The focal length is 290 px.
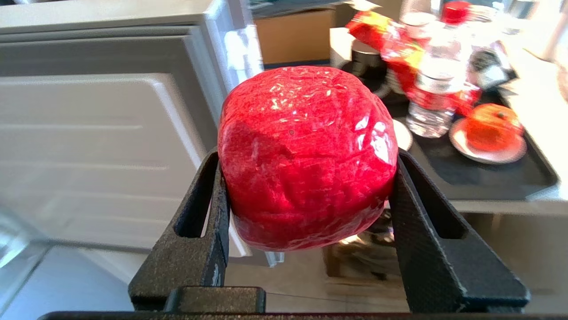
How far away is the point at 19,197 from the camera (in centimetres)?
37.2

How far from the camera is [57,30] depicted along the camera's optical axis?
0.196 metres

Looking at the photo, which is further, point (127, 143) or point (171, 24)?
point (127, 143)

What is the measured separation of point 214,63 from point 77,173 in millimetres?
217

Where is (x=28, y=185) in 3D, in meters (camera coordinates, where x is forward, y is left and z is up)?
(0.344, 0.311, -0.029)

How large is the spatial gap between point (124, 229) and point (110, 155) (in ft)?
0.556

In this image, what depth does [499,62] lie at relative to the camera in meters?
0.541

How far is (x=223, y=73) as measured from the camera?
216 millimetres

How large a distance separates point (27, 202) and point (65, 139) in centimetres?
19.6

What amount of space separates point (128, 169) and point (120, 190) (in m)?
0.050

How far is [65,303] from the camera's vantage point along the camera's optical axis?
0.498 meters

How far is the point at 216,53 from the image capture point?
20.2 cm

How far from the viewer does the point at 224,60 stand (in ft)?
0.697

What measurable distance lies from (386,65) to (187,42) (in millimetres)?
500

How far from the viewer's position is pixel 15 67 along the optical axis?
214mm

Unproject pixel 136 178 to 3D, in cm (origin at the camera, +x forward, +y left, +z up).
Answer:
(29.7, 15.4, -1.8)

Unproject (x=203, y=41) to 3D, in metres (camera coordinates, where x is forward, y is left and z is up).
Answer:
(0.195, 0.055, 0.082)

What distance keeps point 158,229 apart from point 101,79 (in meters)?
0.237

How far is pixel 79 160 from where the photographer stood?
29.0 centimetres
